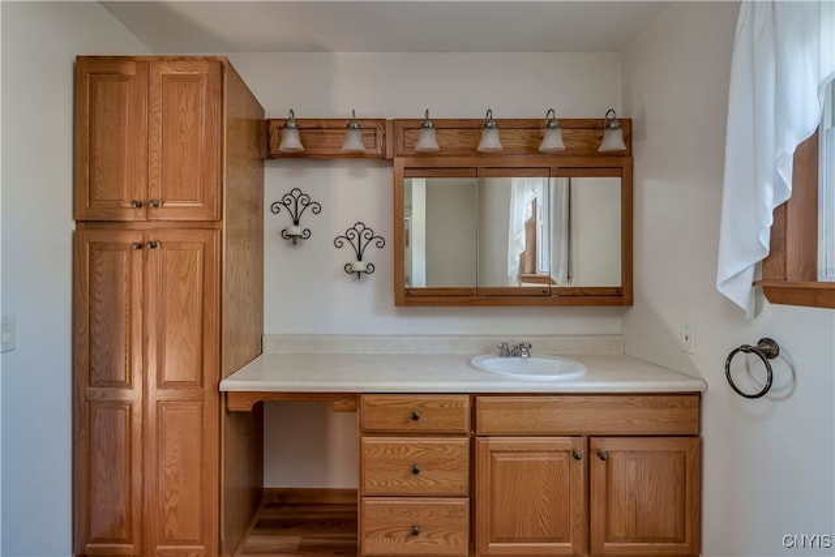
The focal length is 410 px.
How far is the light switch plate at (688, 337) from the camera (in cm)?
174.1
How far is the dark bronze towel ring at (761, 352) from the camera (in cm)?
133.1
